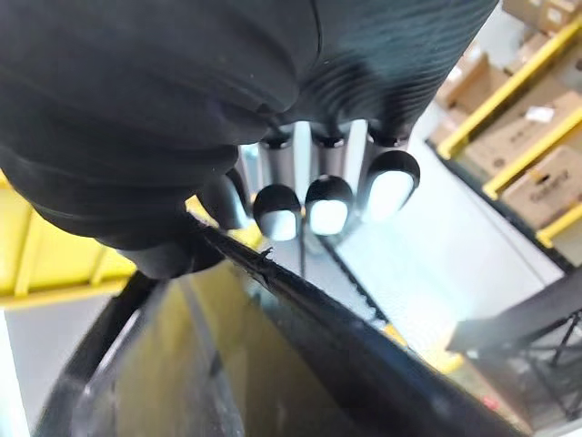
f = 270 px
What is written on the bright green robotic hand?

The robotic hand is black and grey rather than bright green, and no writing can be seen on it.

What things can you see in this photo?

There is a black robotic hand with grey fingertips, a dark-edged object with clear, shiny sides, cardboard boxes, and yellow frames or shelving.

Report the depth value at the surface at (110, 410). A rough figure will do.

about 10 cm

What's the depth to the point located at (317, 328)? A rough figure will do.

about 5 cm

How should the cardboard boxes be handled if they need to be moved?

Support each box from underneath with a steady grip, and avoid squeezing its sides hard enough to crush them.

